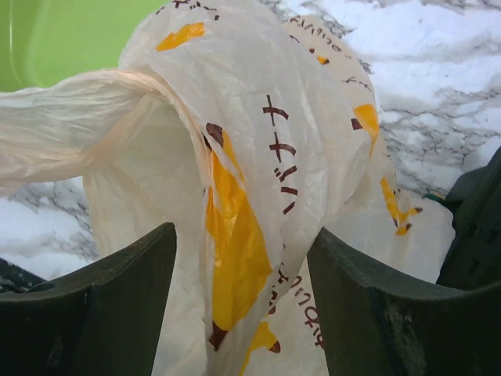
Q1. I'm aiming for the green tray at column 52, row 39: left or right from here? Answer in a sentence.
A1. To grasp the green tray at column 52, row 39, the jaws have to slide left.

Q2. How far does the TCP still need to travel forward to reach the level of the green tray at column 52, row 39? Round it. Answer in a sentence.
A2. Depth-wise, along the approach, the green tray at column 52, row 39 lies in front of the fingers by 33 centimeters.

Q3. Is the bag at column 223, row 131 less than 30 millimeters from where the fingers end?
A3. No

